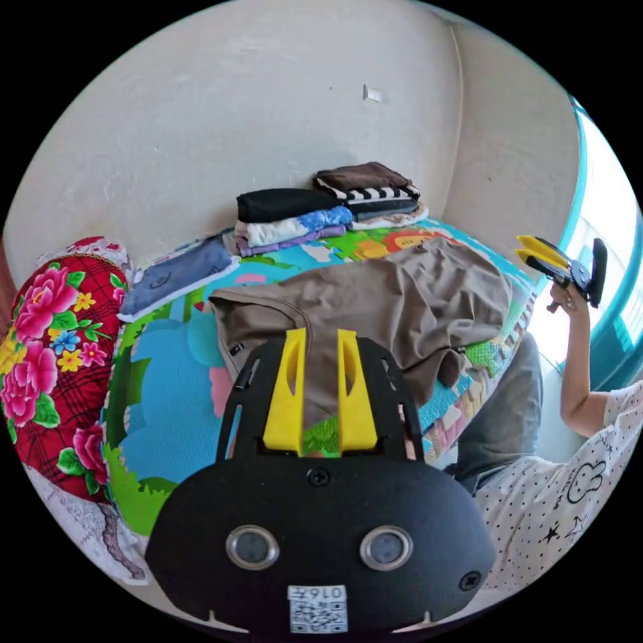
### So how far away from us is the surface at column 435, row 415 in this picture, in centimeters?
22.7 centimeters

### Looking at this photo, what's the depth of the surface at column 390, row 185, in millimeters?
581 millimeters

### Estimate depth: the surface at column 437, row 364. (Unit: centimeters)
24.2 centimeters

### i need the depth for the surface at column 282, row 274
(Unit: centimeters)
46.0 centimeters

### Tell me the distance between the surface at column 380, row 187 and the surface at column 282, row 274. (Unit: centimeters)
51.0 centimeters

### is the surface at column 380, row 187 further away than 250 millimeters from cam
yes

